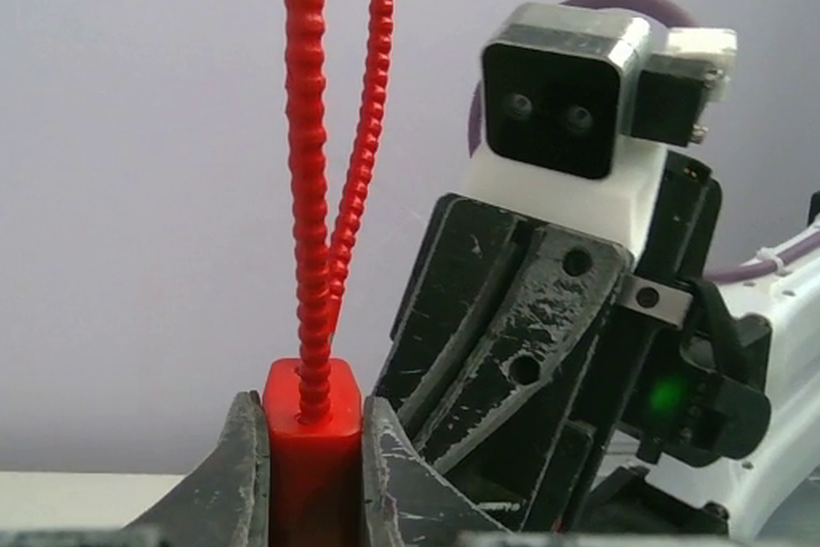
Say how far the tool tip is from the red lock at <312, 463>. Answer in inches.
1.3 inches
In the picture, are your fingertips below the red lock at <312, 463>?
no
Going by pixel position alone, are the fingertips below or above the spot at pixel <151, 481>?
above
